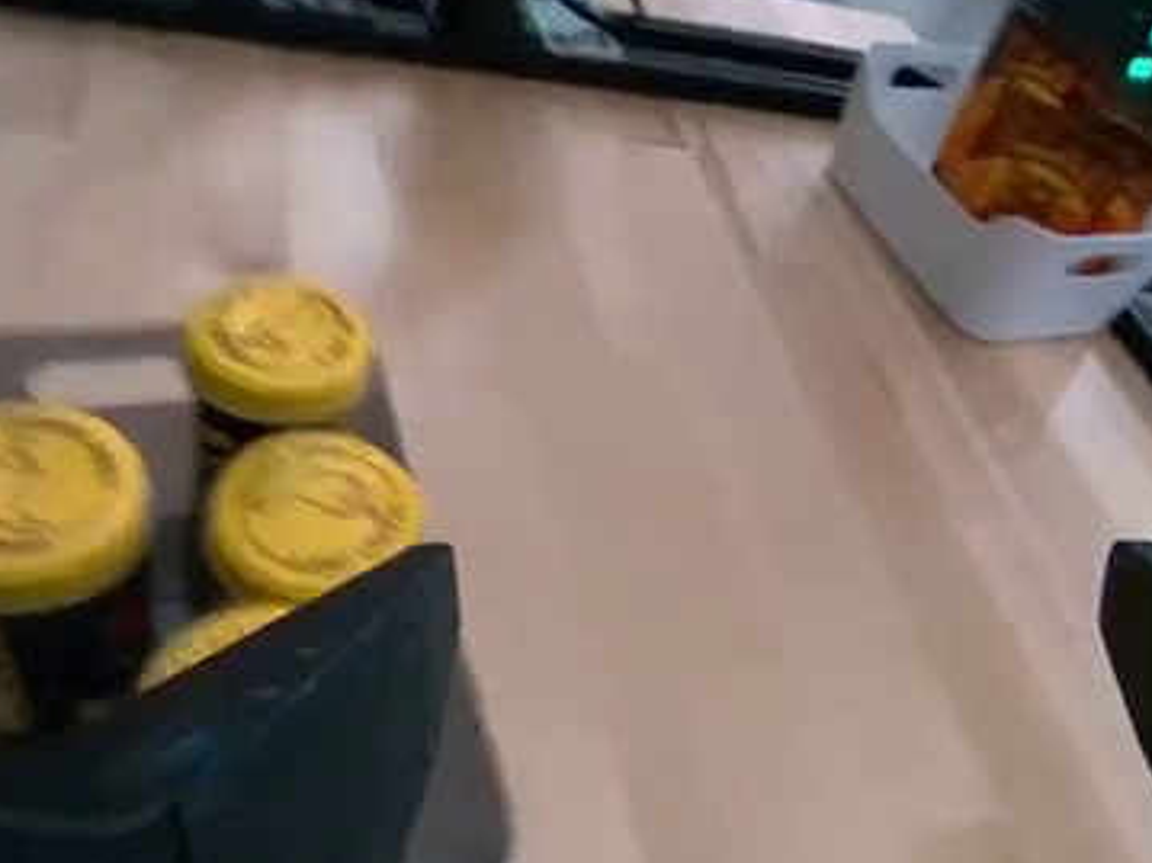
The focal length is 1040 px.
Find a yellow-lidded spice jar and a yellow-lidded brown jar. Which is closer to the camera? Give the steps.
Yellow-lidded spice jar: at (20, 495), depth ≈ 23.0 cm
Yellow-lidded brown jar: at (277, 354), depth ≈ 28.2 cm
Depths: 23.0 < 28.2
Closer to the camera: yellow-lidded spice jar
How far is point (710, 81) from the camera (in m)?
0.694
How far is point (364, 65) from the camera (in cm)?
60.7
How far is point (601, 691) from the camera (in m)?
0.368
